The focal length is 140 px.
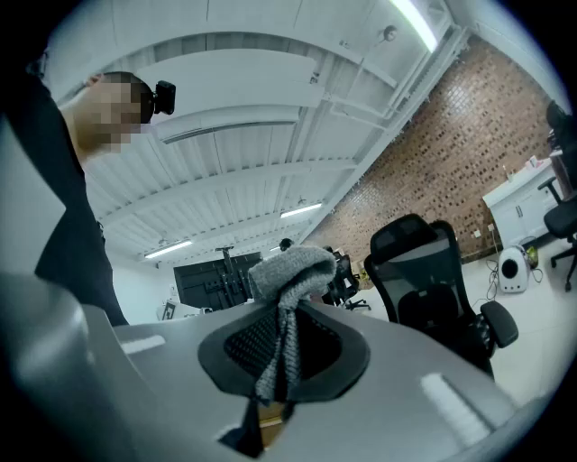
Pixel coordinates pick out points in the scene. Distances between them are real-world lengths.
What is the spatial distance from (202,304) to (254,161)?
2.15 meters

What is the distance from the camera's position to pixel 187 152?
1379 mm

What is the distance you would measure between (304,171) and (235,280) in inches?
86.21

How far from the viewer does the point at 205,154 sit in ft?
5.07

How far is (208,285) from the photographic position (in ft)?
4.54

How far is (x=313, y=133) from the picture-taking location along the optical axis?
1.93 metres

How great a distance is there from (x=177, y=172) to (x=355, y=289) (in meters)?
3.58

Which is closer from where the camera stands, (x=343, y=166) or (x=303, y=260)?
(x=303, y=260)

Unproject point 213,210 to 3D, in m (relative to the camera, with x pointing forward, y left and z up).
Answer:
(2.693, 1.625, 0.446)

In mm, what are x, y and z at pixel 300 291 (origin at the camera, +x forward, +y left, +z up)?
(98, -9, -46)

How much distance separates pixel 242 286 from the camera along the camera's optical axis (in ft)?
5.22

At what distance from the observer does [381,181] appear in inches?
97.19

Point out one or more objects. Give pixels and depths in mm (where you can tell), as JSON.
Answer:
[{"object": "grey knitted cloth", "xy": [289, 270], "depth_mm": 99}, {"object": "chair", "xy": [434, 280]}]

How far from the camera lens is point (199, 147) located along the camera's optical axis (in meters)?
1.41

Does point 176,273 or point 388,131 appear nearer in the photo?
point 176,273

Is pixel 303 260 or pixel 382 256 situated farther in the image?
pixel 382 256

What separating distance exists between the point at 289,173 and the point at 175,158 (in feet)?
5.99

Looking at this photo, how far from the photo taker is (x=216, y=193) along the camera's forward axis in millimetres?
2292
